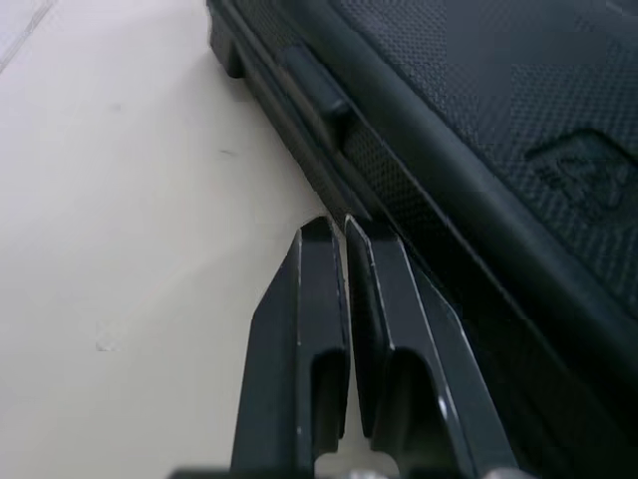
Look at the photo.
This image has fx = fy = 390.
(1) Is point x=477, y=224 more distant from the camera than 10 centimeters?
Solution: No.
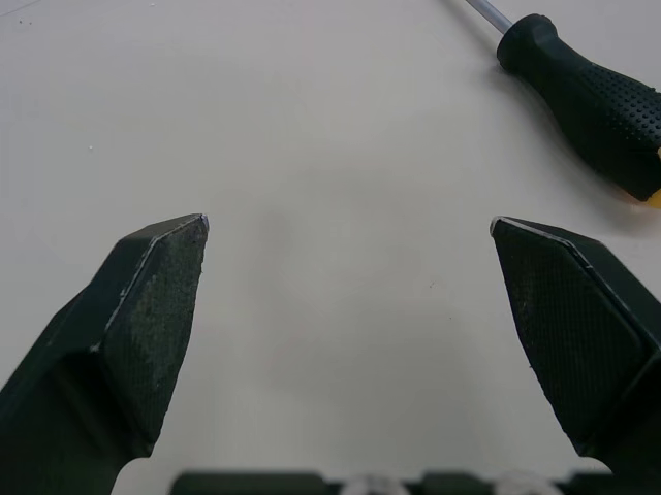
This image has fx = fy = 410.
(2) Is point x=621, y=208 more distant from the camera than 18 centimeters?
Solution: No.
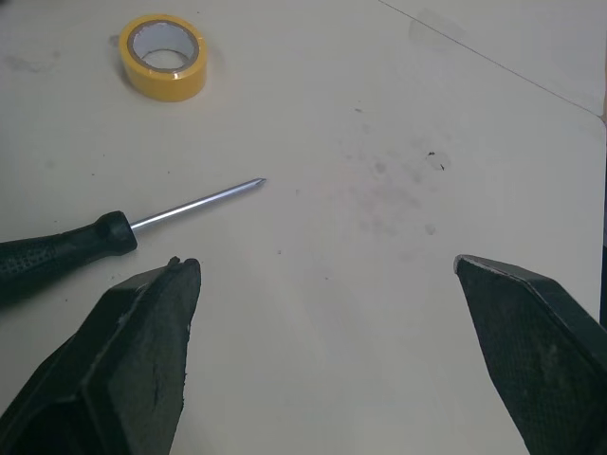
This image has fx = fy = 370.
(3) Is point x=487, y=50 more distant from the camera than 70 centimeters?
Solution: No.
